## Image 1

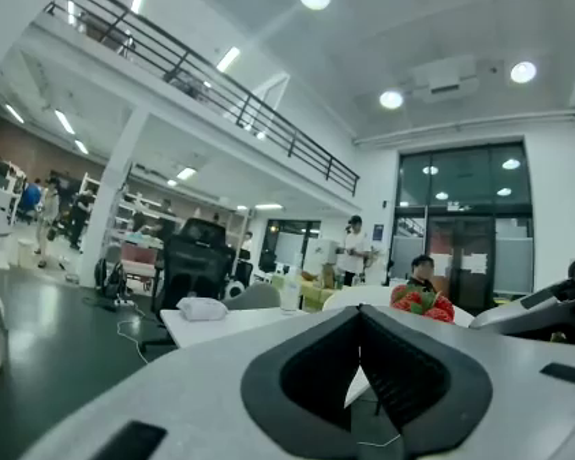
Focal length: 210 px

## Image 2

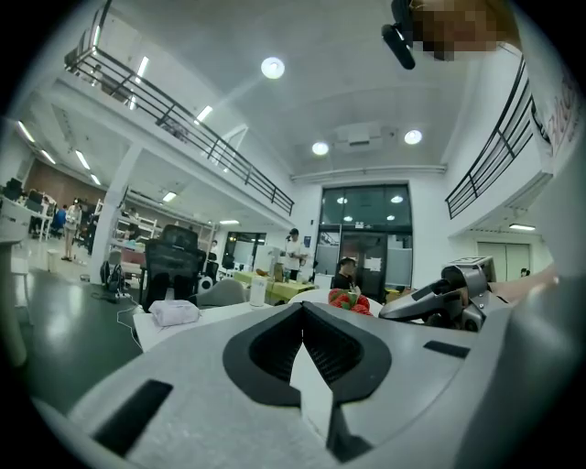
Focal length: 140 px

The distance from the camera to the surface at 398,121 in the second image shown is 319 cm.
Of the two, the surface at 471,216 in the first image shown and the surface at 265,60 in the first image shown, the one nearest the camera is the surface at 471,216 in the first image shown.
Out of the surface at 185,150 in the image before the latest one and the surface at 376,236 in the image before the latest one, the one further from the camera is the surface at 376,236 in the image before the latest one.
